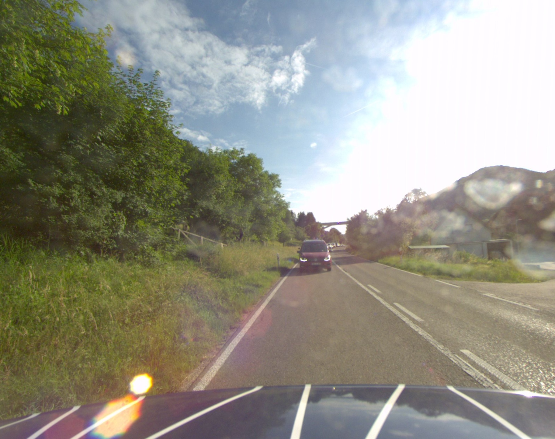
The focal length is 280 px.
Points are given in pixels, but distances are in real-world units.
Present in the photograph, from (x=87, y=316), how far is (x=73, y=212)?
3.13 metres

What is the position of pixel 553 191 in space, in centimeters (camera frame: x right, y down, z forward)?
(3930, -400, 3557)

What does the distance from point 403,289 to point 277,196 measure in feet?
92.9

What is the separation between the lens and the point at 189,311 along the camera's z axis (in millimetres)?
6400

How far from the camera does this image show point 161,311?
236 inches

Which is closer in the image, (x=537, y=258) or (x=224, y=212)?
(x=224, y=212)

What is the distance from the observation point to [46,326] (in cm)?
466

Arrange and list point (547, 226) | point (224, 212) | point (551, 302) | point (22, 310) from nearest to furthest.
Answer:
1. point (22, 310)
2. point (551, 302)
3. point (224, 212)
4. point (547, 226)

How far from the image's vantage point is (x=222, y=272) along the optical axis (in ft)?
43.8

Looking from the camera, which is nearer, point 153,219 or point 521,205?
point 153,219

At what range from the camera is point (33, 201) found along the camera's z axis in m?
6.76

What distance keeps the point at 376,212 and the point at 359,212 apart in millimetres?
27148

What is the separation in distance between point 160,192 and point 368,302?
8818mm

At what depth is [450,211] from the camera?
40.3 metres

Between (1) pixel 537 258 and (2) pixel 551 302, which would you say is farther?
(1) pixel 537 258

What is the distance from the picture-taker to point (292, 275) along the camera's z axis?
14.6 meters

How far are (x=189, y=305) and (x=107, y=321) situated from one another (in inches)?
87.7

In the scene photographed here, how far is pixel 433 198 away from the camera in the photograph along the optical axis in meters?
30.1

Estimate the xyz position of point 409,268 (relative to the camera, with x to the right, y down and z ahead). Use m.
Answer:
(7.02, 2.57, 13.78)

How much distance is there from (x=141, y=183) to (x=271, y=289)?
5.77m

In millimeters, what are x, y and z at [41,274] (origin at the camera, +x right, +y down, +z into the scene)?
(-4739, 1156, 6163)

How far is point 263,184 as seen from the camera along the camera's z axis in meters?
32.2

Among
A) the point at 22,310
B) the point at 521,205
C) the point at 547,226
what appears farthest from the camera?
the point at 521,205
